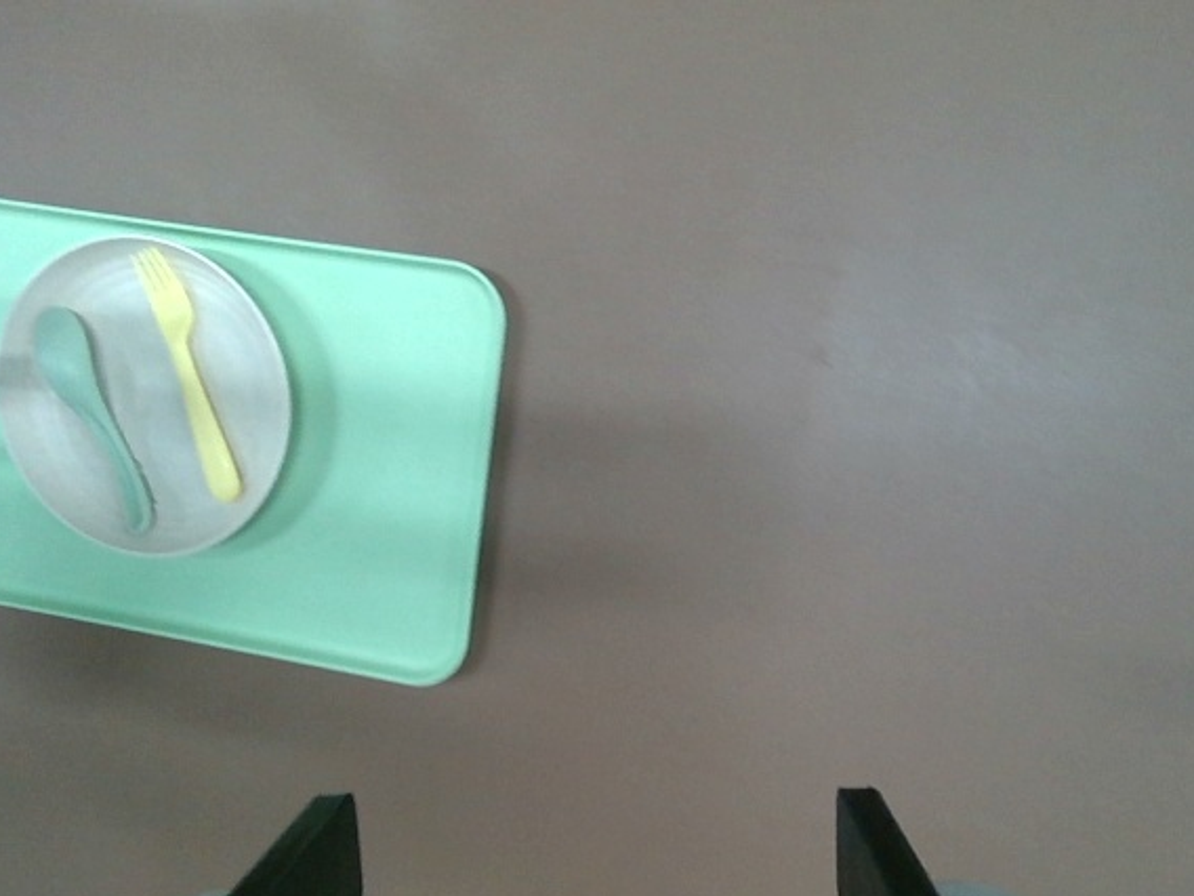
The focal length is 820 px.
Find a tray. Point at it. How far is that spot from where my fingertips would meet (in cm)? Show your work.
Where the fingertips would meet: pixel (599, 804), depth ≈ 16.4 cm
Tray: pixel (350, 573), depth ≈ 51.8 cm
Ahead = object depth - fingertip depth = 51.8 - 16.4 = 35.4 cm
Right of the fingertips ≈ -18.2 cm
Down from the fingertips ≈ -1.8 cm
Total distance = √(ahead² + right² + down²) = √(35.4² + (-18.2)² + (-1.8)²) = 39.8 cm
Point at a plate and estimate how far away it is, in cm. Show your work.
Position in the image: (62, 461)
Opposite edges: (143, 238), (143, 554)
Apparent span = 554 - 238 = 316 px
Actual span ≈ 19.8 cm
Distance from the camera = focal length × actual span / apparent span = 820 × 19.8 / 316 = 51.4 cm
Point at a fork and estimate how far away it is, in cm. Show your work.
Position in the image: (173, 310)
Opposite edges: (151, 249), (235, 496)
Apparent span = √((235 - 151)² + (496 - 249)²) = 261 px
Actual span ≈ 15.8 cm
Distance from the camera = focal length × actual span / apparent span = 820 × 15.8 / 261 = 49.6 cm
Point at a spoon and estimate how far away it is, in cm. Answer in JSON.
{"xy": [66, 362], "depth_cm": 49.6}
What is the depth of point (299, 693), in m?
0.54
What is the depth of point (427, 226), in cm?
48.6
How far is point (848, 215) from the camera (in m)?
0.46
